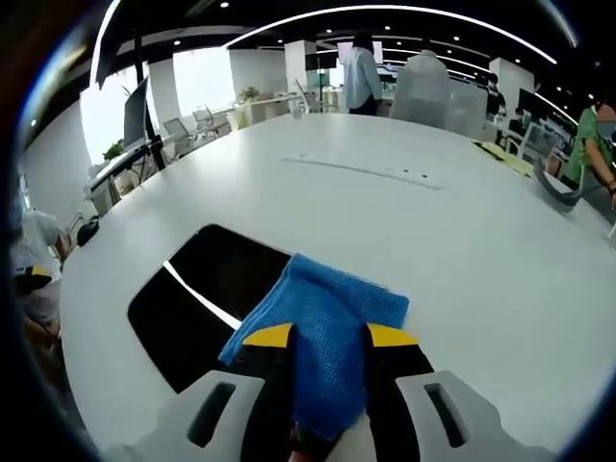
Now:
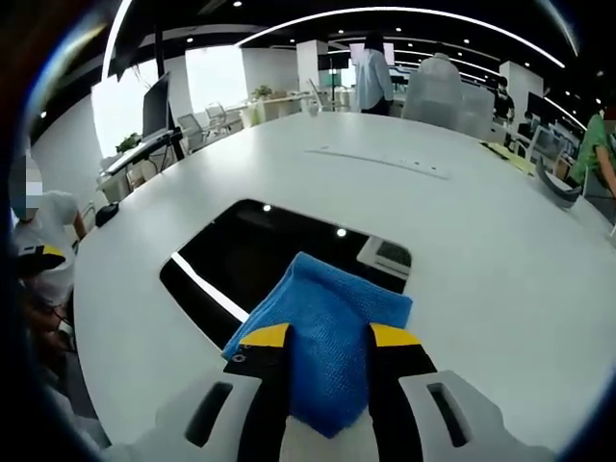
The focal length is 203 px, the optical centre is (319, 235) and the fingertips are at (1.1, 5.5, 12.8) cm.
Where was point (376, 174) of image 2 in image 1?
[361, 187]
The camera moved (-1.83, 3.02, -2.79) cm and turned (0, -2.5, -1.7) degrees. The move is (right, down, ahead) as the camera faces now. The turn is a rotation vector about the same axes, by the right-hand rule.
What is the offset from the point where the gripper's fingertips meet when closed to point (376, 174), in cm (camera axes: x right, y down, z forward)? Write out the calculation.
Same point in image 1: (361, 187)
Lens distortion: too large to triangulate
Estimated depth ~ 31.2 cm
Right of the camera ~ 9.4 cm
Down from the camera ~ -9.9 cm
From the fingertips = (right, down, depth) - fingertips = (9.4, -9.9, 31.2) - (1.1, 5.5, 12.8) = (8.3, -15.4, 18.4) cm
Between the fingers? no
